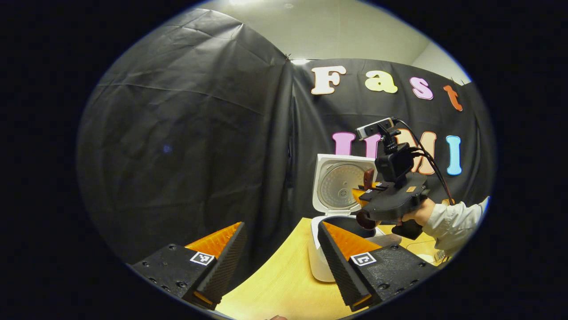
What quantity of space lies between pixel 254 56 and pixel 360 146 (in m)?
0.869

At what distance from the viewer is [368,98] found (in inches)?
29.13

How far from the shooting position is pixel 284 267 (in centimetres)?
33.7

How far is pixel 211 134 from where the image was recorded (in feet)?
1.414

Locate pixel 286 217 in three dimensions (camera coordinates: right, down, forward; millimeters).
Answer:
(24, 456, 943)

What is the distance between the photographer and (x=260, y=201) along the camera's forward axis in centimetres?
71.4

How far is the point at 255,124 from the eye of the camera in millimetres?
644

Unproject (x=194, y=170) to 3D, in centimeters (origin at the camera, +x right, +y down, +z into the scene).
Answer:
(-27.8, 3.3, 38.3)

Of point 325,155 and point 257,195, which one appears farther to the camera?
point 257,195

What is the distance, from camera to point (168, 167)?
306 mm

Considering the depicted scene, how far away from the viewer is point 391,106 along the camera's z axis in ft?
2.132

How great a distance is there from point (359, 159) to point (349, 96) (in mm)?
657

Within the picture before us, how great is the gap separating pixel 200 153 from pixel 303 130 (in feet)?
2.298

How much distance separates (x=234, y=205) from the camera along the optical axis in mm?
541

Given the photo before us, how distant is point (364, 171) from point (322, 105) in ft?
2.218

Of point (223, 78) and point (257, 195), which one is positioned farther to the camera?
point (257, 195)

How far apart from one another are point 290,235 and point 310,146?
629mm

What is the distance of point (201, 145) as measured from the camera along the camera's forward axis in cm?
40.0

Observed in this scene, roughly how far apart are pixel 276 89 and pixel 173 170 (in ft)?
2.581

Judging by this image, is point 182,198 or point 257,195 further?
point 257,195

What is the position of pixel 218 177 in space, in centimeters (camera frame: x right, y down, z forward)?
(-23.3, 6.7, 47.3)

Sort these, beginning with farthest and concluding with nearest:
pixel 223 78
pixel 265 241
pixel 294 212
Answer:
pixel 294 212, pixel 265 241, pixel 223 78

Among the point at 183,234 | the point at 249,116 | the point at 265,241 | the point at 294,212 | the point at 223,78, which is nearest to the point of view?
the point at 183,234
